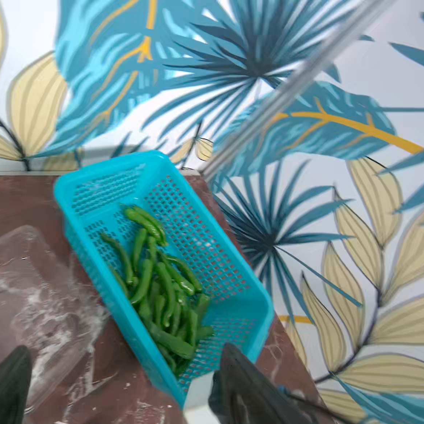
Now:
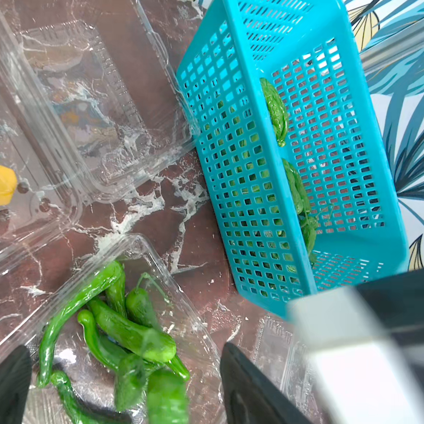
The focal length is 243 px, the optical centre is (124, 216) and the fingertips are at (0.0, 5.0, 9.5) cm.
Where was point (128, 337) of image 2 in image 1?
out of view
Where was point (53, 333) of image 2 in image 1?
out of view
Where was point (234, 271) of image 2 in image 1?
[144, 368]
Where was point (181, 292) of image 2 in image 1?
[98, 409]
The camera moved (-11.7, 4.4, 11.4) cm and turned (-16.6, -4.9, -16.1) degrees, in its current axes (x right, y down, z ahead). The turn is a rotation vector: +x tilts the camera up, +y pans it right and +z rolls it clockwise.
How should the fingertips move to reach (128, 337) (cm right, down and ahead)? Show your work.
Same point in image 1: out of view, so can't triangulate
Estimated depth: about 19.4 cm
Right of the camera: about 0.4 cm
Down from the camera: about 9.1 cm
Offset = (right, down, depth) - fingertips = (0.4, 9.1, 19.4) - (0.0, 5.0, 9.5) = (0.4, 4.1, 9.9) cm
Between the fingers? no
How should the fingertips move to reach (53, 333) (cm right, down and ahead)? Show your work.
Same point in image 1: out of view, so can't triangulate
Estimated depth: about 19.1 cm
Right of the camera: about -5.6 cm
Down from the camera: about 8.6 cm
Offset = (right, down, depth) - fingertips = (-5.6, 8.6, 19.1) - (0.0, 5.0, 9.5) = (-5.6, 3.6, 9.6) cm
Between the fingers? no
